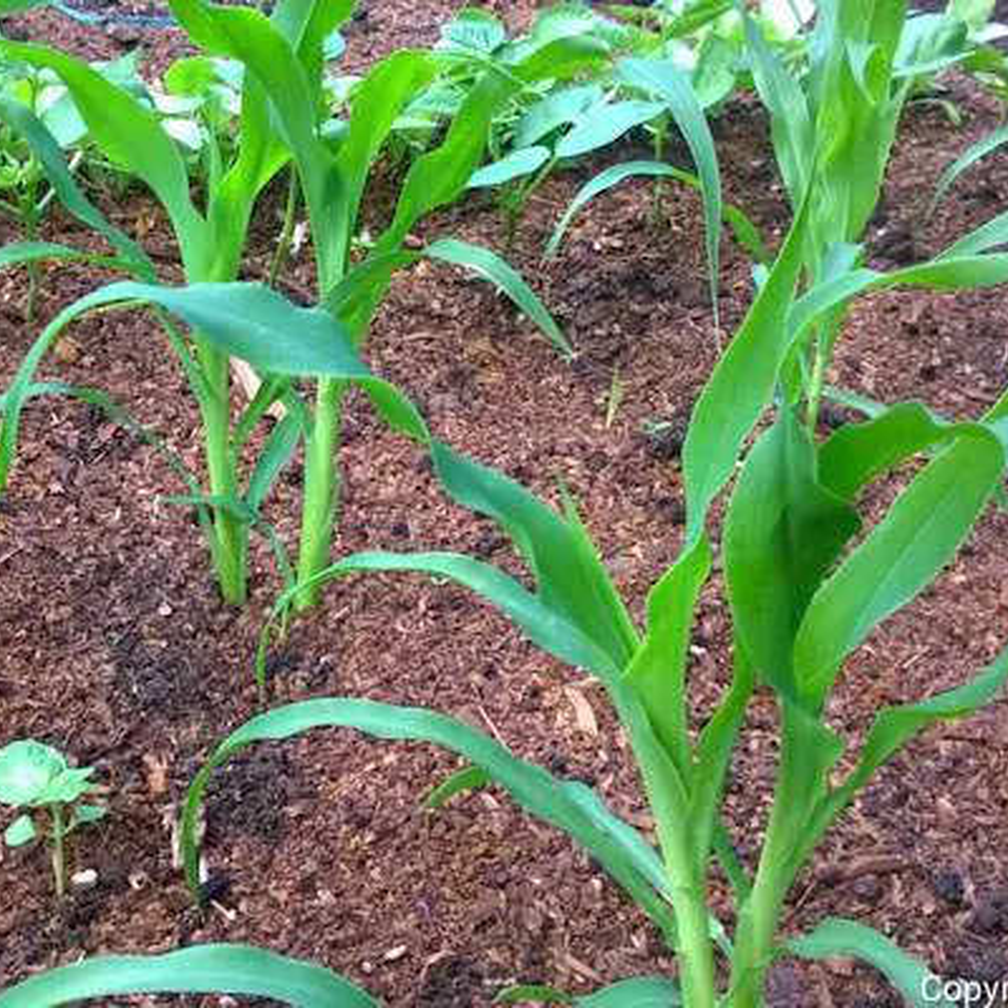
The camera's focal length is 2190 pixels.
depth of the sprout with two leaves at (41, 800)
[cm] ~100.9 centimeters
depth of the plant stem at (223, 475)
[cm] ~114.0 centimeters
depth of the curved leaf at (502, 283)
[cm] ~110.7 centimeters
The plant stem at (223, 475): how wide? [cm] ~1.6 centimeters
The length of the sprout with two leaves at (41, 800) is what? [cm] ~7.5 centimeters
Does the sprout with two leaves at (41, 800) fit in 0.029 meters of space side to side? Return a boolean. false
